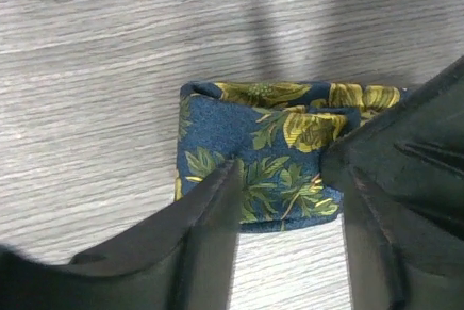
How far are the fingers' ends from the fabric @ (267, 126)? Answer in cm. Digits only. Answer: 1.7
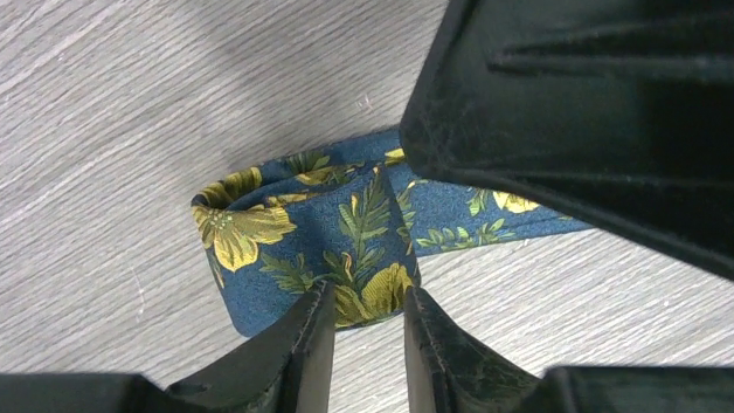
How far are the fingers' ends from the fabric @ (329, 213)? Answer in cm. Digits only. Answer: 2.8
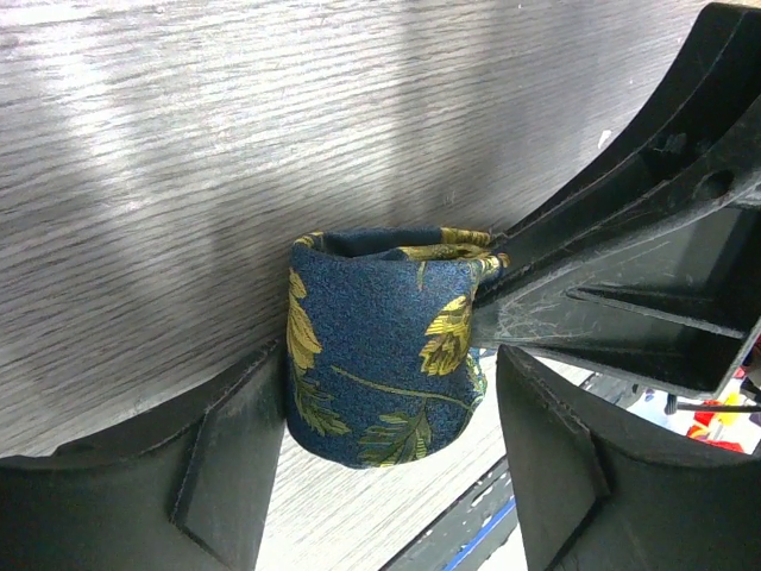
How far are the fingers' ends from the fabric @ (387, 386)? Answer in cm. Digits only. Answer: 2.6
